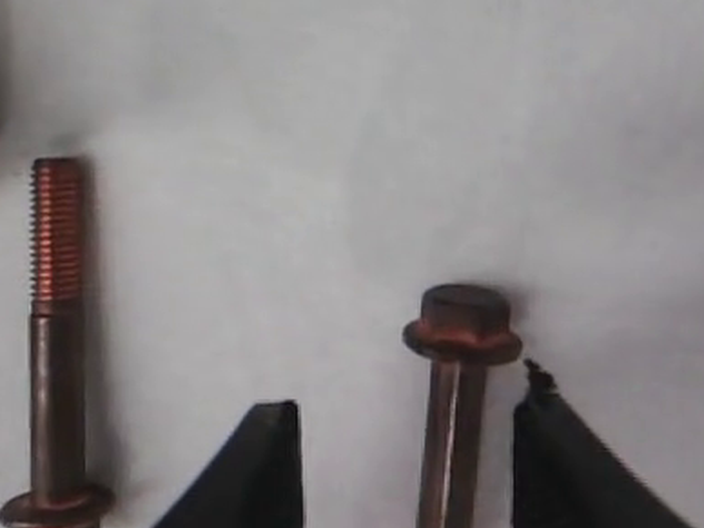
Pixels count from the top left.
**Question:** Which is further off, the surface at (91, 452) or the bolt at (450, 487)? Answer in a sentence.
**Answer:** Looking at the surface at (91, 452) and the bolt at (450, 487), the one further back is the surface at (91, 452).

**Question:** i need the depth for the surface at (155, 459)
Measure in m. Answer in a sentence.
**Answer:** The surface at (155, 459) appears at a camera distance of 0.183 m.

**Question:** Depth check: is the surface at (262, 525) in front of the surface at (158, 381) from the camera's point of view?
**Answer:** yes

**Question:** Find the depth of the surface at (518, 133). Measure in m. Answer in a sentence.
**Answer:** The depth of the surface at (518, 133) is 0.162 m.

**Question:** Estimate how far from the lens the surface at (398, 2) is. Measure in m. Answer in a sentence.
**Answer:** By my estimate, the surface at (398, 2) is 0.163 m from the camera.

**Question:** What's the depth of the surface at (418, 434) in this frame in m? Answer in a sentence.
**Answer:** The range from the camera to the surface at (418, 434) is 0.173 m.

